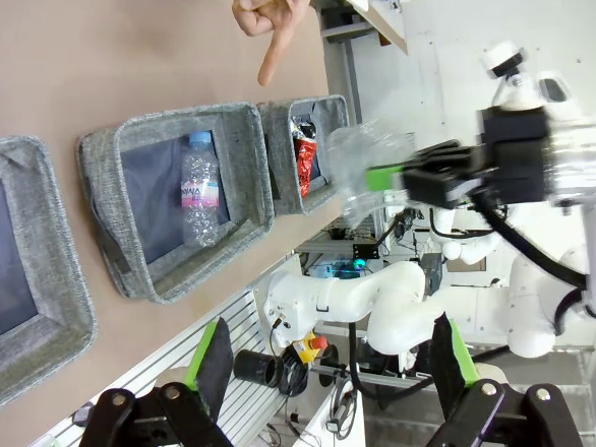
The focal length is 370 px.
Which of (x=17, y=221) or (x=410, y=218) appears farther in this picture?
(x=410, y=218)

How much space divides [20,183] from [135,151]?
0.566 feet

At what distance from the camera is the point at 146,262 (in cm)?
48.0

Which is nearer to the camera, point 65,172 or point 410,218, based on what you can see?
point 65,172

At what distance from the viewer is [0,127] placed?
0.296 meters

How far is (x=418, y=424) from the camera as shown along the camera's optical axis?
2.751 m

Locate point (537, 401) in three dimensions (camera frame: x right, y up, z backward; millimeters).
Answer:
(69, -51, -82)

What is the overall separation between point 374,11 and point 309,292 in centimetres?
177.1

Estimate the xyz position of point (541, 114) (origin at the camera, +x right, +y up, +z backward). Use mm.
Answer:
(203, 93, -254)

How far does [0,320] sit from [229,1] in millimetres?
639

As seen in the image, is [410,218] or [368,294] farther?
[410,218]

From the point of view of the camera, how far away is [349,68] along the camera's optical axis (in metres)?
3.276

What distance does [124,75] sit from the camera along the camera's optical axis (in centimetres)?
43.9

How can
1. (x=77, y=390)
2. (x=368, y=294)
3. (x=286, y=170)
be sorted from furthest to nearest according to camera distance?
(x=368, y=294) > (x=286, y=170) > (x=77, y=390)

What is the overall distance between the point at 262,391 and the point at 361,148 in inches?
32.75

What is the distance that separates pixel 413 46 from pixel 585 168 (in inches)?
125.53

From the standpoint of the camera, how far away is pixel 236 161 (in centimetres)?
62.0

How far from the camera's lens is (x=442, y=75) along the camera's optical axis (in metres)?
2.876

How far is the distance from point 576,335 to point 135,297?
13.214 feet

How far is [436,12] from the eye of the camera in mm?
2716

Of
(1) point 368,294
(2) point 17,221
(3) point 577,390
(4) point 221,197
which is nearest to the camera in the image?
(2) point 17,221

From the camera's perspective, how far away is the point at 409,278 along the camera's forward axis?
2.746 feet

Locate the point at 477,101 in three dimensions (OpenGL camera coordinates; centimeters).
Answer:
(152.5, 105.8, -279.0)
